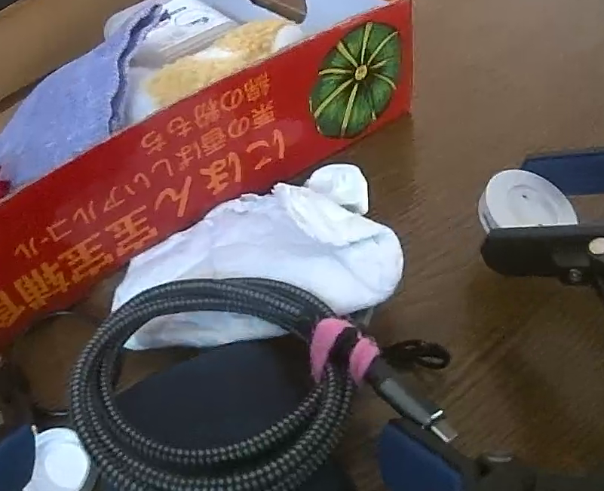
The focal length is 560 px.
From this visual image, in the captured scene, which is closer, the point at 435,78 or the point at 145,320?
the point at 145,320

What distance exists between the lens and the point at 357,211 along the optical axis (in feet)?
0.816

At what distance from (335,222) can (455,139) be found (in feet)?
0.346

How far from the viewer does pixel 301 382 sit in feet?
0.586

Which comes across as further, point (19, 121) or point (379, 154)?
point (19, 121)

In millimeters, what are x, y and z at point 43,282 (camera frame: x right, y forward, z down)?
(-106, 215, 14)

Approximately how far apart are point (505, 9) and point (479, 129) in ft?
0.518

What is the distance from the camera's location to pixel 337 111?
0.859 feet

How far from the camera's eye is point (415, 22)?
0.371 meters

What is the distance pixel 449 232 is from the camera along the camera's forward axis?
0.243 m

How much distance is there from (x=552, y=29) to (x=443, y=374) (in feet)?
0.943

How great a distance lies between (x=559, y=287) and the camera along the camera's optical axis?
0.715 ft

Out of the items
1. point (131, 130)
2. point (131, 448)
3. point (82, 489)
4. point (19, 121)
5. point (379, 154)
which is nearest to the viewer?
point (131, 448)

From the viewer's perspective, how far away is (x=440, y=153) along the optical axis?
0.278m

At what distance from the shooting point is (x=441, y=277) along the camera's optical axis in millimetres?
227

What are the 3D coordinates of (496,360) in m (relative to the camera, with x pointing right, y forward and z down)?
(0.074, 0.200, 0.042)

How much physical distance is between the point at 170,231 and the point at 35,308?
69 mm
